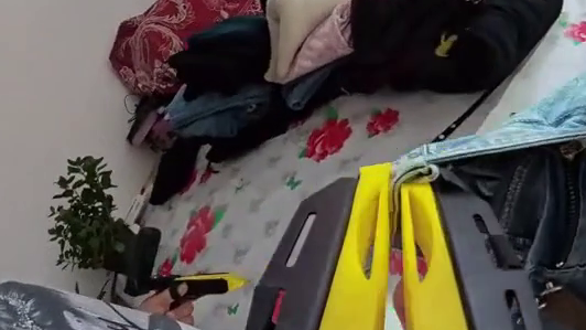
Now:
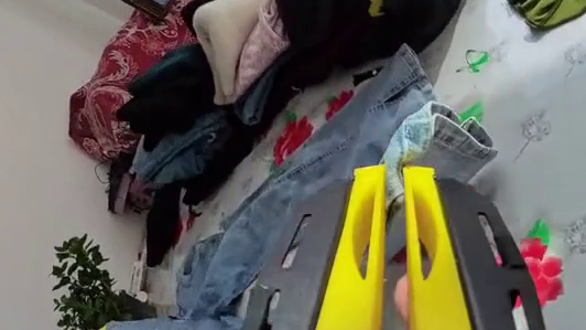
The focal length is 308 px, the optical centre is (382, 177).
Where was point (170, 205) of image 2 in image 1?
[188, 154]
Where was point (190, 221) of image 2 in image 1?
[205, 175]
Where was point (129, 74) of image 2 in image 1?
[185, 21]
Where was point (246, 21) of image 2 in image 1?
[317, 16]
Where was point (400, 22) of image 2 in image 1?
[458, 66]
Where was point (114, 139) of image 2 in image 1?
[152, 76]
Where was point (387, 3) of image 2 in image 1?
[454, 49]
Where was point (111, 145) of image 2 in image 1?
[148, 80]
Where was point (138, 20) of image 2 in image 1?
out of view
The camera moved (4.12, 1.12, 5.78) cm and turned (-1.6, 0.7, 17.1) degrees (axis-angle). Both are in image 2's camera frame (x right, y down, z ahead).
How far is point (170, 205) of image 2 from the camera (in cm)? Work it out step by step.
Same point in image 1: (188, 154)
Lens distortion: too large to triangulate
Depth ≈ 115.2 cm
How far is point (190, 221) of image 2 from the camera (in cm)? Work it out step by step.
Same point in image 1: (205, 175)
Lens distortion: too large to triangulate
Depth ≈ 102.5 cm
